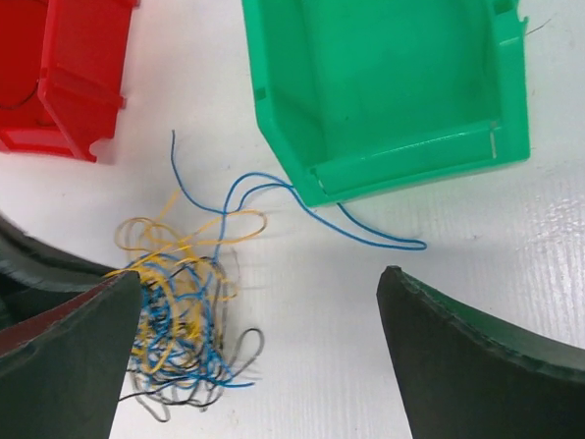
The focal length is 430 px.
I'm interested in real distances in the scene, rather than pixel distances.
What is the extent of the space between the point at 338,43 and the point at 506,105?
0.132m

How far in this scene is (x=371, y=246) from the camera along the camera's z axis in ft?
0.895

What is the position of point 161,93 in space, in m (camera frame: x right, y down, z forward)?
(-0.111, -0.106, 0.350)

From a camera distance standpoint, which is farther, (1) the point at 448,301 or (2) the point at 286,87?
(2) the point at 286,87

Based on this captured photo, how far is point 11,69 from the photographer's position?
37.1 centimetres

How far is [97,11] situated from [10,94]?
12.5cm

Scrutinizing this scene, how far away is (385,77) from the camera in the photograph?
275 mm

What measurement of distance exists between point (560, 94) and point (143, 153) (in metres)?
0.295

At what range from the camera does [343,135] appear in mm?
283

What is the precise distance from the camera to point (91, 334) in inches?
4.02

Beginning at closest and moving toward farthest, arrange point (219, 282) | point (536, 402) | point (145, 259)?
1. point (536, 402)
2. point (219, 282)
3. point (145, 259)

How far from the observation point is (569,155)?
23.4cm

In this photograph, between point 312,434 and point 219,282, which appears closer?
point 312,434

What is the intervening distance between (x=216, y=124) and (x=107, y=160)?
0.118 m

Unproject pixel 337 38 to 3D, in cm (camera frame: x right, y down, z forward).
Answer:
(2.9, -12.2, 29.0)

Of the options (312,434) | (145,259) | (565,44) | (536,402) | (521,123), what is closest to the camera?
(536,402)

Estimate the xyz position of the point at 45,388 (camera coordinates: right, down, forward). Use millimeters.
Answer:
(-49, 34, 80)

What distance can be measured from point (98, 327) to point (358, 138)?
0.693 ft

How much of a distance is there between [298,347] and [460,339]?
209mm

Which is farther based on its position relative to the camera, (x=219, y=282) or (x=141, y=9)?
(x=141, y=9)

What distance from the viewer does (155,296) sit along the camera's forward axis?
0.904 ft

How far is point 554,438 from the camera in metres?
0.063

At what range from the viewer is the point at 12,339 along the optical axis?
0.082 meters
